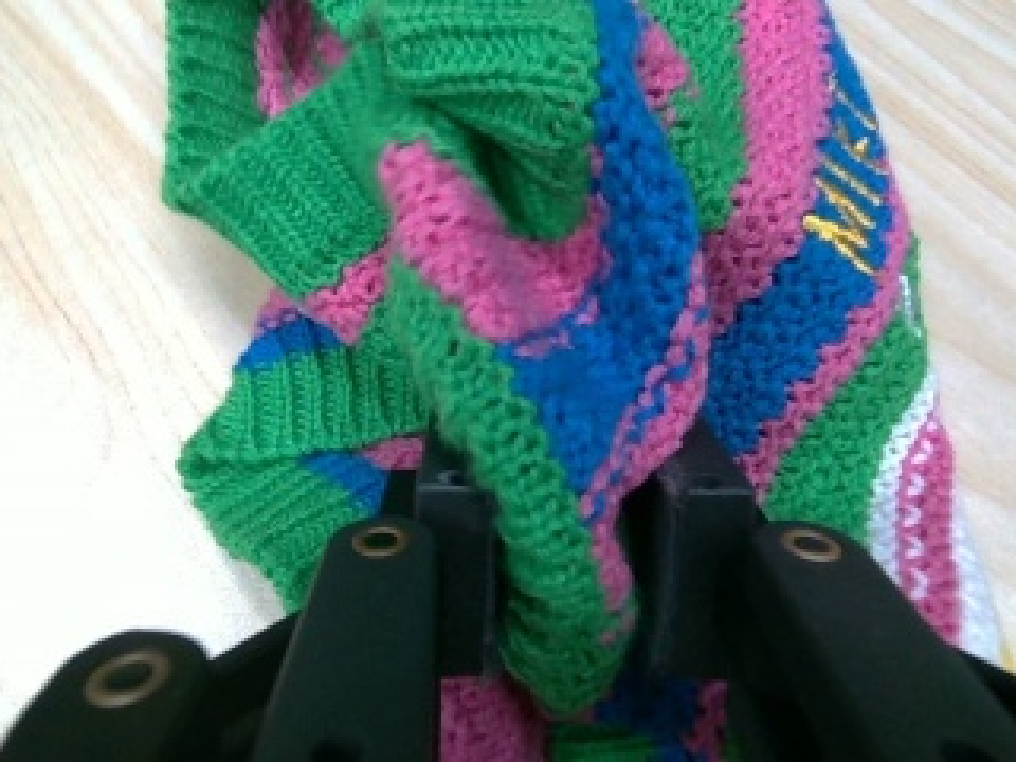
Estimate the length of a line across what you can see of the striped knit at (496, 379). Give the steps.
Actual size ≈ 9.5 cm
Endpoints: (236, 379), (931, 379)
Size in the image = 931 - 236 = 695 px
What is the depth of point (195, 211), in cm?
9.4
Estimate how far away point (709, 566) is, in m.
0.074
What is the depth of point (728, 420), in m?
0.094
